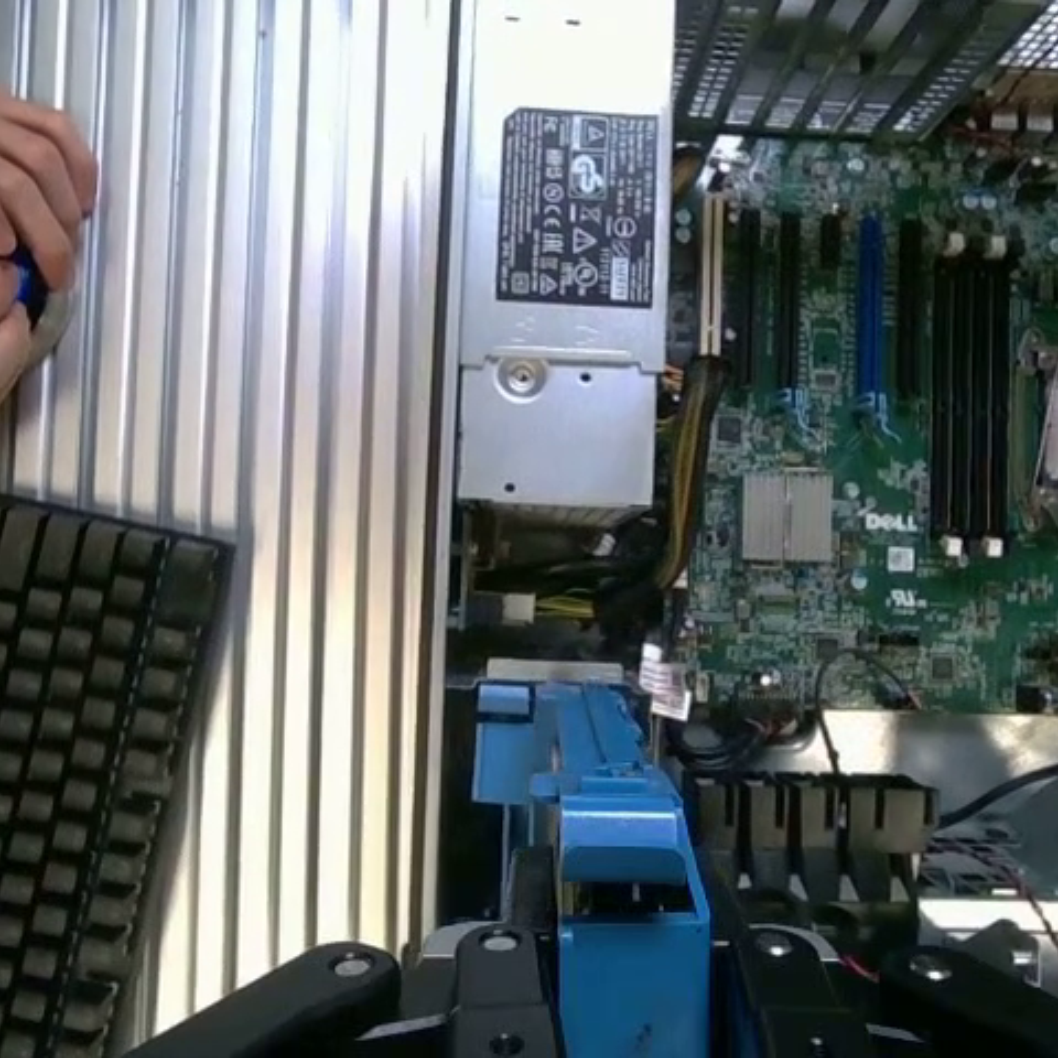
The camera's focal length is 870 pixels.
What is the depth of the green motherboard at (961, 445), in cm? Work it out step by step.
Actual size ≈ 28.3 cm
Endpoints: (961, 144), (961, 710)
Apparent size = 710 − 144 = 566 px
Depth = focal length × actual size / apparent size = 870 × 28.3 / 566 = 43.5 cm
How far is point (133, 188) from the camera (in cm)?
44.2
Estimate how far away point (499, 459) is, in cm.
27.4
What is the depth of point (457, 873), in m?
0.305
